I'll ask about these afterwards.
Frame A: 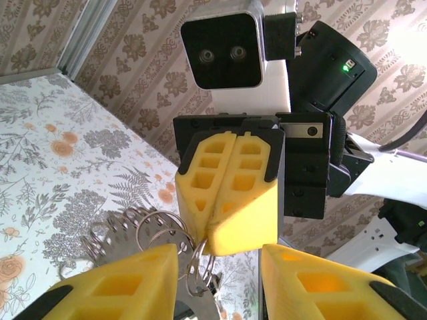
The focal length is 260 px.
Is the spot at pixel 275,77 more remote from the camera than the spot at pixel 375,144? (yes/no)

No

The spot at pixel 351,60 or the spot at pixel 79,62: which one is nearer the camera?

The spot at pixel 351,60

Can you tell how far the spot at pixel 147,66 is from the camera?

69.8 centimetres

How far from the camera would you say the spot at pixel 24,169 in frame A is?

42.2 centimetres

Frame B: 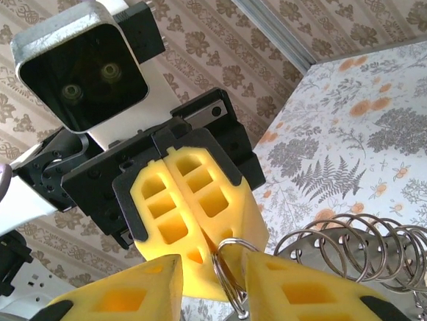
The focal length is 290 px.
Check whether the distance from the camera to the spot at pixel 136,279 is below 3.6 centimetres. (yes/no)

No

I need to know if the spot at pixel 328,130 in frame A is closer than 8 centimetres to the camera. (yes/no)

No

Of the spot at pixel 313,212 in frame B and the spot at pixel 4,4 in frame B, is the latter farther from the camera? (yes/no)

Yes

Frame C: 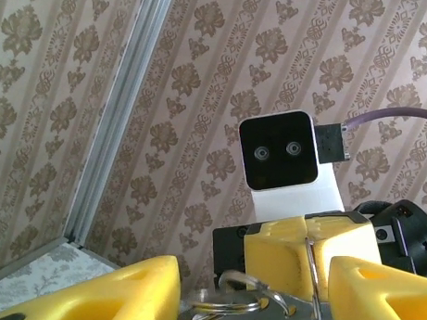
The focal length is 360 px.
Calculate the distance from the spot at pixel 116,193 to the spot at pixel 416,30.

72.6 centimetres

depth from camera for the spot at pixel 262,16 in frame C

70.4 centimetres

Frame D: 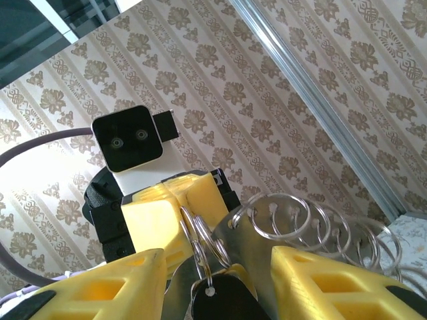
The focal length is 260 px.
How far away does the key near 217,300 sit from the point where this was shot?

9.3 centimetres

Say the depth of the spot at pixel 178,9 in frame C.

75.0 centimetres

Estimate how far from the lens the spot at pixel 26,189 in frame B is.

24.9 centimetres

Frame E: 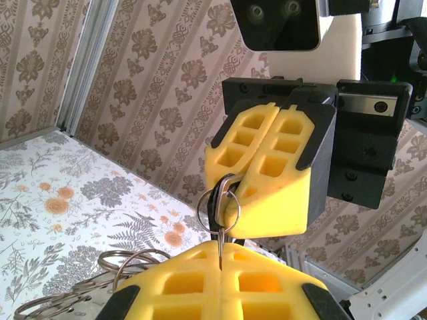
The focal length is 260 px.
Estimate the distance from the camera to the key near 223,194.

9.9 centimetres

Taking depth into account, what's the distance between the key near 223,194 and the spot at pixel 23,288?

40.1 centimetres

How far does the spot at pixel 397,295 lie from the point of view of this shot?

38.5 centimetres

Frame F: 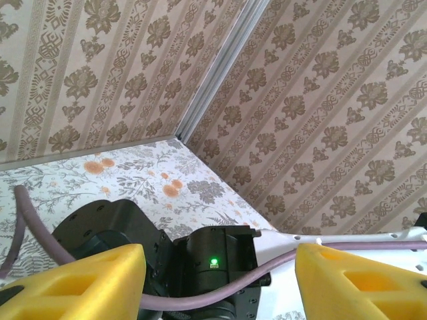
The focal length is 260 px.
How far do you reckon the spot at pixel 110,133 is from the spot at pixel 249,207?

43.7 centimetres

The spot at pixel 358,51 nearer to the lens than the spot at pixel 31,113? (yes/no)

No

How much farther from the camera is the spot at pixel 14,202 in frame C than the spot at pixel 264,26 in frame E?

55.5 centimetres

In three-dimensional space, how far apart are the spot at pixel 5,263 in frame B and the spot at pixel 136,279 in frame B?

41.1 centimetres

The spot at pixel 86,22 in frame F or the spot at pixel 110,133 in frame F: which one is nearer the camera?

The spot at pixel 86,22 in frame F

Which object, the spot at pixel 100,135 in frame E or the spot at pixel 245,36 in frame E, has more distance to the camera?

The spot at pixel 100,135 in frame E

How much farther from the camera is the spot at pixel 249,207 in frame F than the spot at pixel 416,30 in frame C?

14.0 centimetres

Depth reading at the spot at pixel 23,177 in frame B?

24.1 centimetres

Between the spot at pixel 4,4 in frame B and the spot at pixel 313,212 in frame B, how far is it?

77.1 centimetres

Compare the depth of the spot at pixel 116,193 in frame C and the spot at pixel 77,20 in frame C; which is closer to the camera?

The spot at pixel 77,20 in frame C

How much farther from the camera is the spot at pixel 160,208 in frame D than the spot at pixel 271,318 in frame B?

5.2 centimetres

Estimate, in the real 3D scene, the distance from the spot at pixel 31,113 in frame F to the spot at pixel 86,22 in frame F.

18.6 centimetres

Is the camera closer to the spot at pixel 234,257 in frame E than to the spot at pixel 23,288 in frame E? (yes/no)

Yes

